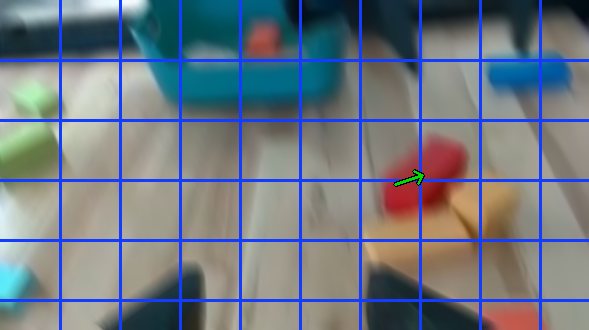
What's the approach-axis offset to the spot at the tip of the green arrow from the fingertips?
About 21.3 centimetres
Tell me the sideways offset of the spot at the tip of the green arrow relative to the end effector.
10.7 centimetres right
